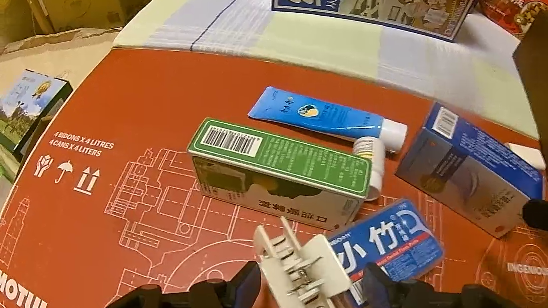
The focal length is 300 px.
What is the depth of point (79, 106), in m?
0.25
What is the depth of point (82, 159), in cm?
21.8
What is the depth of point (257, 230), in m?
0.18
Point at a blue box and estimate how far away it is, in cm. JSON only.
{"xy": [455, 162], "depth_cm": 20.7}
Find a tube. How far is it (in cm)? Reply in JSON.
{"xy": [277, 106], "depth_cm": 26.9}
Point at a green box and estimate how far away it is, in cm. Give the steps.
Pixel: (275, 174)
Edge pixels: (187, 150), (364, 199)
Span in pixels = sqrt((364 - 187)**2 + (199 - 150)**2) = 184 px
Real span ~ 11.2 cm
Depth = focal length * real span / span in pixels = 300 * 11.2 / 184 = 18.3 cm
